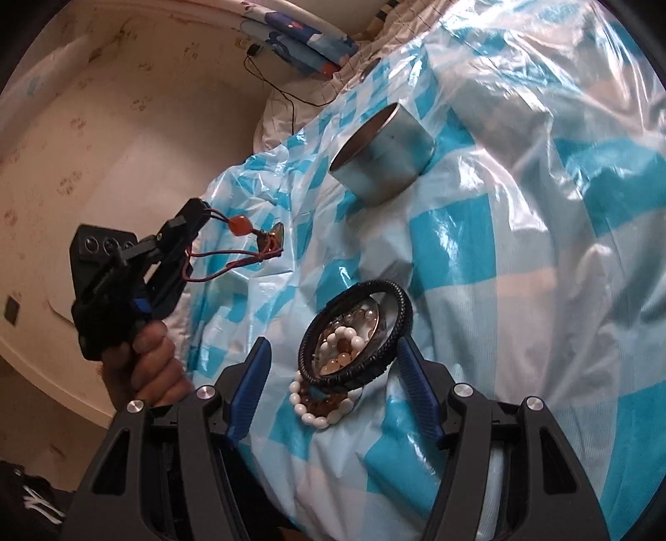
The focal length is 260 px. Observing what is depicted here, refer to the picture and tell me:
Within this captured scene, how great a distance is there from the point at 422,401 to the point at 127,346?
0.714ft

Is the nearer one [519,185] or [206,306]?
[519,185]

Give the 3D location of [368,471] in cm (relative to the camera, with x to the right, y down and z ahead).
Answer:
(1.6, 9.1, 9.5)

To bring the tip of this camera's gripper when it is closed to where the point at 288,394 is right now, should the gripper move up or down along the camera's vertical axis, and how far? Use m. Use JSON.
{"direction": "down", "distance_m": 0.056}

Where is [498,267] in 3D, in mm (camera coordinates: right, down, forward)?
(71, -5, 95)

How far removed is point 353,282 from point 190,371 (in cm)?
39.9

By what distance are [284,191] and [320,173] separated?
0.136 m

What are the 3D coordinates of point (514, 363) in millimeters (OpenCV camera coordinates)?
(66, 31, 73)

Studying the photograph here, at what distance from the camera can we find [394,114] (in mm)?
171

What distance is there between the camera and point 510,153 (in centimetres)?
10.9

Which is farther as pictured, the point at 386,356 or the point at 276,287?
the point at 276,287

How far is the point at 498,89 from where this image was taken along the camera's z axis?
0.111 meters

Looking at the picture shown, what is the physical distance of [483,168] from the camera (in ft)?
0.420

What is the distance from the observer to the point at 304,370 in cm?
15.9

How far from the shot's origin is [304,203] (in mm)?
386

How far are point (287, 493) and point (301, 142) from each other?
30.36 inches

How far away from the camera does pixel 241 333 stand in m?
0.380

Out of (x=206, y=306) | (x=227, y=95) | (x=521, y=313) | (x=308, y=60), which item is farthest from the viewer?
(x=227, y=95)

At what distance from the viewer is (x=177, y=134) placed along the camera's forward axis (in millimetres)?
838

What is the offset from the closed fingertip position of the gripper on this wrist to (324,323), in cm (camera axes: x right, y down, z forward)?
(-0.9, -0.4, 5.6)

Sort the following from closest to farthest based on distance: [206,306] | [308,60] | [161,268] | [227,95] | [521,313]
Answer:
[521,313]
[161,268]
[206,306]
[308,60]
[227,95]

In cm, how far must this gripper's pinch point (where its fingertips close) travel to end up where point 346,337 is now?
3.0

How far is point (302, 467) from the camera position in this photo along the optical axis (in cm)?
13.2

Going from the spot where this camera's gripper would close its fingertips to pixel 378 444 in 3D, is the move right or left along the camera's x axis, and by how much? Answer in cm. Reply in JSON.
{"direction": "right", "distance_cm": 1.9}

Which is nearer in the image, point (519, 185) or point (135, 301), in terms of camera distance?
point (519, 185)

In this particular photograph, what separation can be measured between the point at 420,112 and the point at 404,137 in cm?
11.0

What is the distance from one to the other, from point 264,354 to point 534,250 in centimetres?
12.6
